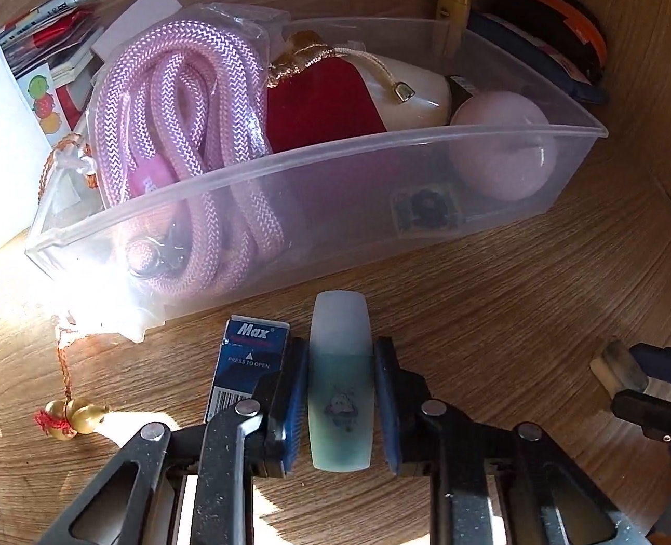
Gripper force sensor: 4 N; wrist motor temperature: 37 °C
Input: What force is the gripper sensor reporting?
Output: The gripper force sensor reads 4 N.
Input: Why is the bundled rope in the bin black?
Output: It isn't black; the bundled rope is pink.
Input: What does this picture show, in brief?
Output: A robot-style gripper holds a pale green and white object in front of a clear bin of odds and ends on a wooden surface.
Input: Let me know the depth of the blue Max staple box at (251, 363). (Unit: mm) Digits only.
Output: 119
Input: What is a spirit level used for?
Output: It is used to check whether a surface is perfectly horizontal or vertical.
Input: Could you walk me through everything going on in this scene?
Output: A black gripper is closed around a rounded, pale green and white object over a wooden surface, with a small blue box marked Max beside it. Behind them is a clear plastic bin holding a bundle of pink rope, something red with a gold drawstring, and a pale pink ball. A gold gourd-shaped charm lies to the left, and bright light falls across that side.
